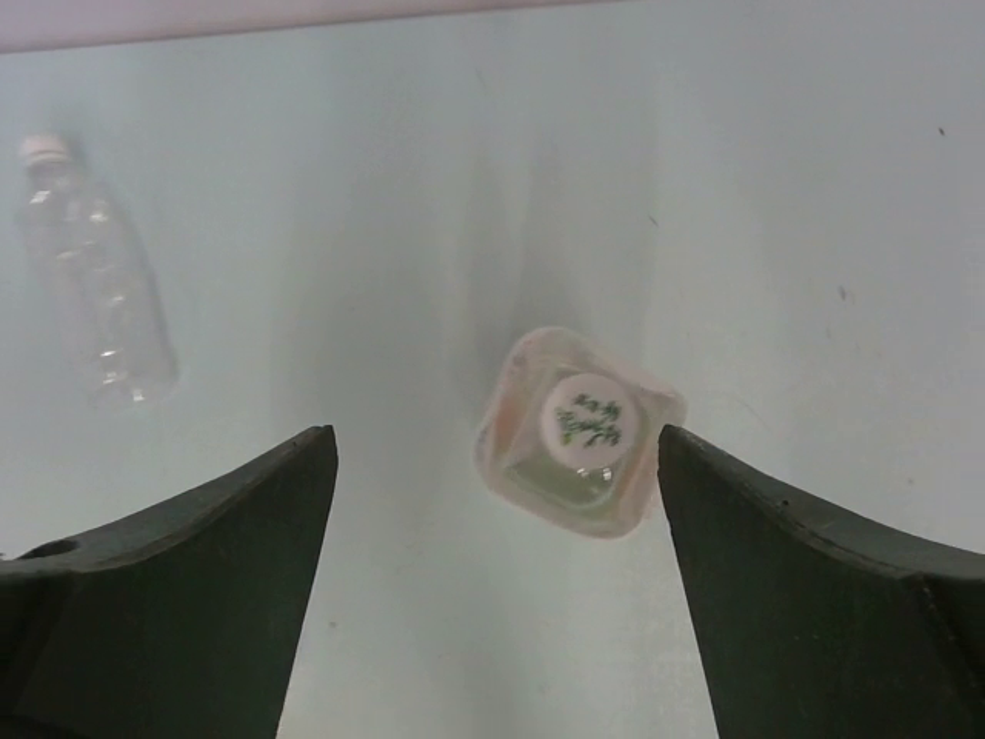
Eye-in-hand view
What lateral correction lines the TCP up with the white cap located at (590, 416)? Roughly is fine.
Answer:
From here, 3 cm right.
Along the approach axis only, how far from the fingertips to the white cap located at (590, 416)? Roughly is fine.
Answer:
Approx. 3 cm.
